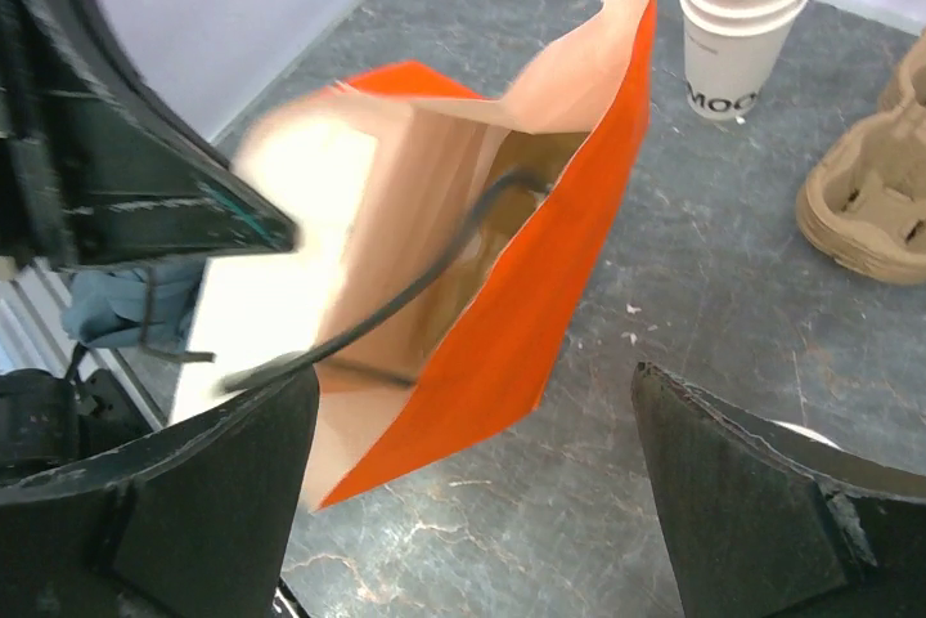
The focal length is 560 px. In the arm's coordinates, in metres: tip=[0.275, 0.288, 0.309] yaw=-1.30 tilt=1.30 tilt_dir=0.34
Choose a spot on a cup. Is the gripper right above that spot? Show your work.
Cup: pixel (733, 28)
Going straight down, the gripper lands at: (570, 486)
Gap right in the picture ≈ 0.145 m
Gap up in the picture ≈ 0.296 m
Picture right, in the arm's axes = (cos(yaw), sin(yaw)) = (cos(-1.30), sin(-1.30)) = (0.267, -0.964)
Picture up, in the arm's axes = (-sin(yaw), cos(yaw)) = (0.964, 0.267)
Move = gap right × picture right + gap up × picture up = 0.145 × (0.267, -0.964) + 0.296 × (0.964, 0.267) = (0.324, -0.061) m
Target = tip + move = (0.275, 0.288) + (0.324, -0.061) = (0.599, 0.227) m
Length of the move = √(0.324² + (-0.061)²) = 0.330 m
Lined up (within 0.02 m)? 0.330 ≥ 0.02, so no
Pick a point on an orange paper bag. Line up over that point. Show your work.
Orange paper bag: pixel (378, 157)
Going straight down, the gripper lands at: (570, 486)
Gap right in the picture ≈ -0.048 m
Gap up in the picture ≈ 0.104 m
Picture right, in the arm's axes = (cos(yaw), sin(yaw)) = (cos(-1.30), sin(-1.30)) = (0.267, -0.964)
Picture up, in the arm's axes = (-sin(yaw), cos(yaw)) = (0.964, 0.267)
Move = gap right × picture right + gap up × picture up = -0.048 × (0.267, -0.964) + 0.104 × (0.964, 0.267) = (0.087, 0.074) m
Target = tip + move = (0.275, 0.288) + (0.087, 0.074) = (0.362, 0.362) m
Length of the move = √(0.087² + 0.074²) = 0.114 m
Lined up already (within 0.02 m)? 0.114 ≥ 0.02, so no
